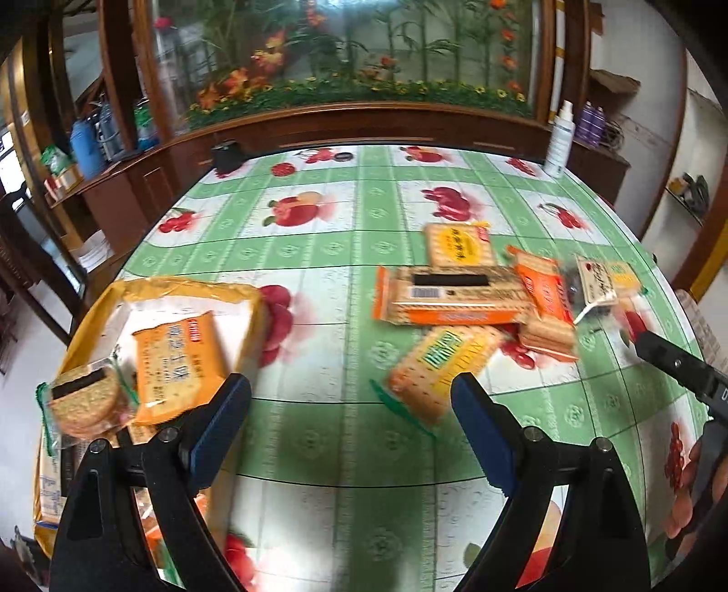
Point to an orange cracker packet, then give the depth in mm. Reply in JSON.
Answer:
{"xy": [179, 364], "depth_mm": 172}

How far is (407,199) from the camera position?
35.4 cm

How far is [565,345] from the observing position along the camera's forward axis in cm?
17.7

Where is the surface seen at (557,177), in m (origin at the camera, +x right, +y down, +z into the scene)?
(0.430, -0.251, 0.424)

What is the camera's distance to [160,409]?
14.5 cm

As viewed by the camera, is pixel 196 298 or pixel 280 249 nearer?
pixel 196 298

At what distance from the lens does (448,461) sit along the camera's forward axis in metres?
0.15

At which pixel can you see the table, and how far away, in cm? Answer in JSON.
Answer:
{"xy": [319, 255], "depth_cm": 28.4}

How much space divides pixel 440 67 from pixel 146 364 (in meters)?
1.37

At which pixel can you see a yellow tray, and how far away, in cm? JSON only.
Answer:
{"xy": [191, 292], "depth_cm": 21.9}

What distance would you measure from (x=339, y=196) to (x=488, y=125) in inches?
42.18

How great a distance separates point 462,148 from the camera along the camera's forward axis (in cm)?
49.2

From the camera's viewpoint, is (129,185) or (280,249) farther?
(129,185)

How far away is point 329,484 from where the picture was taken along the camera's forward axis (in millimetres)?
145

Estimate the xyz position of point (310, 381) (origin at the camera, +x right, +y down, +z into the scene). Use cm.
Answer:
(-2.9, 5.9, 19.4)

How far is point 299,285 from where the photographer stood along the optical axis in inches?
10.14

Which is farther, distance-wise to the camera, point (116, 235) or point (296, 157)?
point (116, 235)

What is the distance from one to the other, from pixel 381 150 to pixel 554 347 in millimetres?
450

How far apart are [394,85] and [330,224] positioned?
102.0cm

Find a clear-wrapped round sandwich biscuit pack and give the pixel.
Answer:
(84, 398)

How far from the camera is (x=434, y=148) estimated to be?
0.48m
